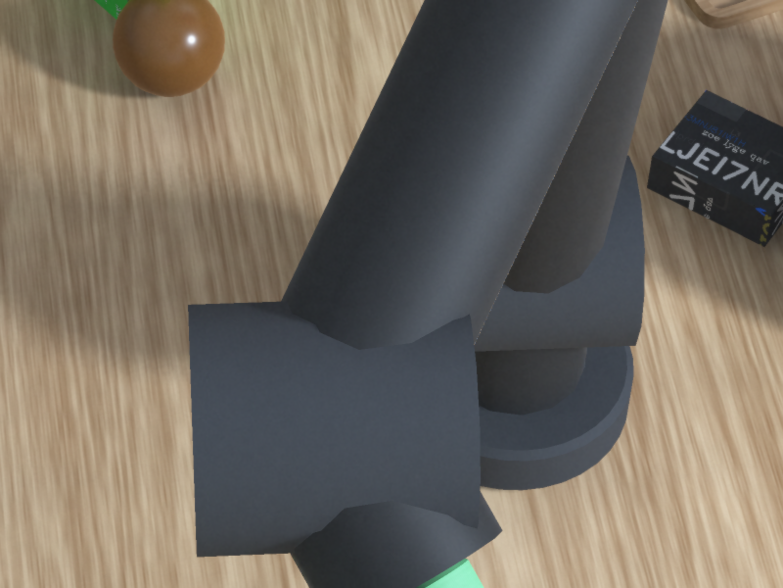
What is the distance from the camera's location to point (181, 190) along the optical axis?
162.6cm

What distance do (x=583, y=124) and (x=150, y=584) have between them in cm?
37.5

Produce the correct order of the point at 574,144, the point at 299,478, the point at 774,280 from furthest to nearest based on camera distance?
the point at 774,280, the point at 574,144, the point at 299,478

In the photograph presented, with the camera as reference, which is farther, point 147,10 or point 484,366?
point 147,10

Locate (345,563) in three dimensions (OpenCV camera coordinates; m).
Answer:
(-0.018, 0.103, 1.067)

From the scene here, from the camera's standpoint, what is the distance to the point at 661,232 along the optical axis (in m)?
1.62

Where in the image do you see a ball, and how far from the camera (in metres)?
(168,44), 1.623 metres

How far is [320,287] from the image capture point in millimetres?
1074

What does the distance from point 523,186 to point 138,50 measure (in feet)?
1.95

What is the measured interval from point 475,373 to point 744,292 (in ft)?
1.84

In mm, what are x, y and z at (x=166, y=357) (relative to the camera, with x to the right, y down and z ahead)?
(-125, 35, 1549)

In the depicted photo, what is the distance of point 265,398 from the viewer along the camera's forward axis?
1.05 meters

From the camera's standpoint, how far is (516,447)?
147.5 centimetres

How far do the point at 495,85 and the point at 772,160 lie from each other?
1.911 feet

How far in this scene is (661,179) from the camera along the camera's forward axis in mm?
1627

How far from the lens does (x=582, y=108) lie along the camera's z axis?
3.576 feet

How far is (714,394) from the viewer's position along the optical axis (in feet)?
5.07

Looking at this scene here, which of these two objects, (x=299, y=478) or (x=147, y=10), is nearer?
(x=299, y=478)
